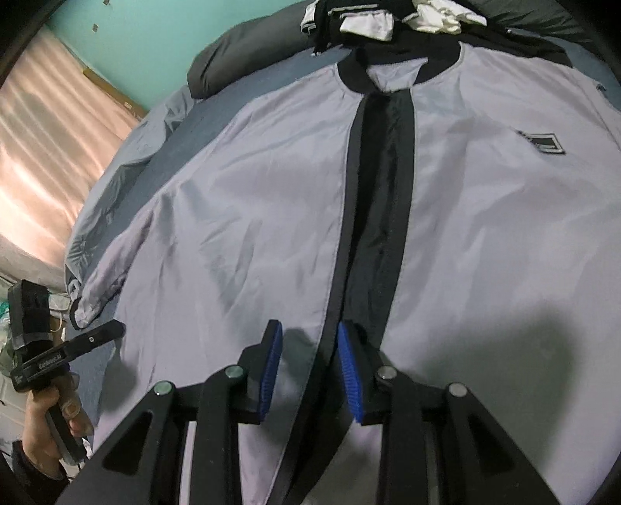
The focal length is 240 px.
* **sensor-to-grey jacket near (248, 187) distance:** 174 mm
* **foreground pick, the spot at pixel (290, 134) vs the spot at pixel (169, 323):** the spot at pixel (169, 323)
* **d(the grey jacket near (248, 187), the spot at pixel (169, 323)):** 126 mm
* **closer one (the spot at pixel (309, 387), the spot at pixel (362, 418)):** the spot at pixel (362, 418)
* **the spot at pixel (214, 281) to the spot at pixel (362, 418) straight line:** 129 mm
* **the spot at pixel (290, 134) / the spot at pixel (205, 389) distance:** 211 mm
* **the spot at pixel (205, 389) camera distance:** 64 mm
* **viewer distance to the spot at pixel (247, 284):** 141 mm
